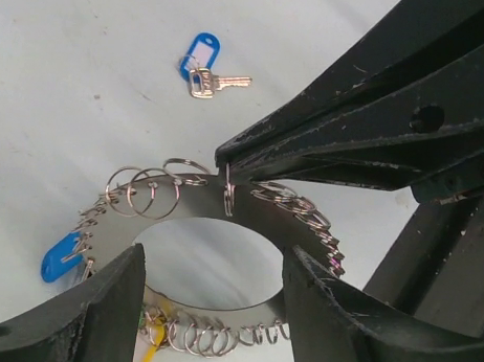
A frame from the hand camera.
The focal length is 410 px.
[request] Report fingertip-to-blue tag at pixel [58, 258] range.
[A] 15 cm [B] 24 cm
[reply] [A] 15 cm
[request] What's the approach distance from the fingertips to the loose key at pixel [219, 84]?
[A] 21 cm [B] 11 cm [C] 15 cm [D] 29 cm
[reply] [A] 21 cm
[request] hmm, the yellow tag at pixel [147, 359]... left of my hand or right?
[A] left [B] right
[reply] [A] left
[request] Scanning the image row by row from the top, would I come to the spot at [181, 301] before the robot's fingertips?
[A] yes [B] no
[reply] [B] no
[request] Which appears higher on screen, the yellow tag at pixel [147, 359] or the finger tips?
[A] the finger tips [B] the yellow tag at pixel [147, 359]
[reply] [A] the finger tips
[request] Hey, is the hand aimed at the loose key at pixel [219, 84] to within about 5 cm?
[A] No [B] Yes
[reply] [A] No
